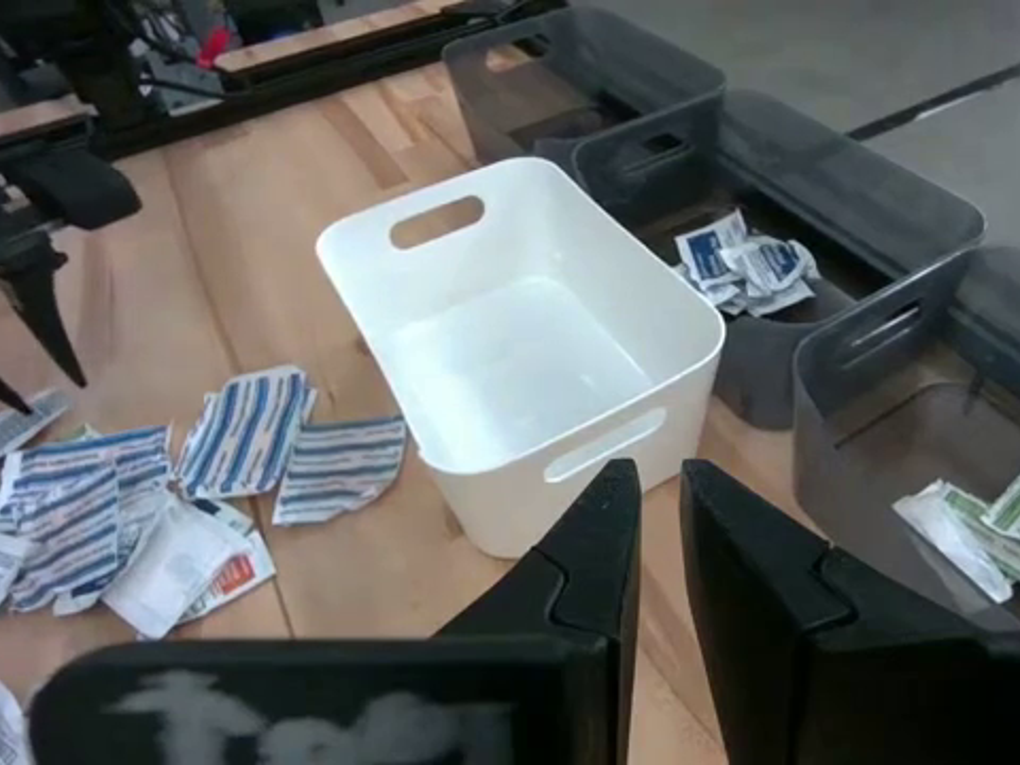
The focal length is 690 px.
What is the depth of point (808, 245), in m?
0.441
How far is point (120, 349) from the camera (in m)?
0.430
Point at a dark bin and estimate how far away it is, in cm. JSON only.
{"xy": [566, 77], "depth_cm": 60.0}
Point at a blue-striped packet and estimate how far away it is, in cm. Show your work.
Position in the image: (349, 453)
Endpoints: (285, 476), (400, 465)
Span in the image = √((400 - 285)² + (476 - 465)²) = 116 px
Real span ≈ 5.8 cm
Depth = focal length × real span / span in the image = 690 × 5.8 / 116 = 34.5 cm
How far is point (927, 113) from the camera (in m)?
2.334
